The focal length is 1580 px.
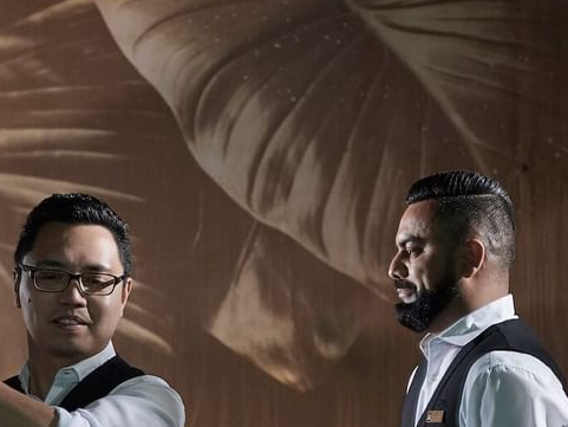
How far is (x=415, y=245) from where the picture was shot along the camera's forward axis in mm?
2899

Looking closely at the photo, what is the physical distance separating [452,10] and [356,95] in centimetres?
49

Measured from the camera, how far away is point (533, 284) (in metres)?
6.07

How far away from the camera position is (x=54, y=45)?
605cm

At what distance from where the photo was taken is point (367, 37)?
616cm

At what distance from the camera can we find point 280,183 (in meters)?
6.08

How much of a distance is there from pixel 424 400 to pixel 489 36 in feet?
11.5

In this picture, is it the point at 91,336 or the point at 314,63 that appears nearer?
the point at 91,336

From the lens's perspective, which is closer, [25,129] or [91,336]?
[91,336]

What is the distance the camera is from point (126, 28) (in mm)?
6091

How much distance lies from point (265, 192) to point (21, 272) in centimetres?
367

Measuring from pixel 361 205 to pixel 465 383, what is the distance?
11.4ft

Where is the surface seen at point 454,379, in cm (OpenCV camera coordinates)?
(29, 28, 270)

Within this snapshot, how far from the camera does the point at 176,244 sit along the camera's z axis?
603 cm

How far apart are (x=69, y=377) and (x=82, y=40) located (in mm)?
3783

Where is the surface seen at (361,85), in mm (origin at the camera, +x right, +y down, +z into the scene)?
(296, -488, 6141)

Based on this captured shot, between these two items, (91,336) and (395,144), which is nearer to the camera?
(91,336)

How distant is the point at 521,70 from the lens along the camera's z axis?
20.2 feet

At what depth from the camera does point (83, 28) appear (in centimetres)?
607

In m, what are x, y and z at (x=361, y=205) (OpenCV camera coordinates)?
(0.30, -0.03, 6.10)

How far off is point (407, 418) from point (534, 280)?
3.23 meters
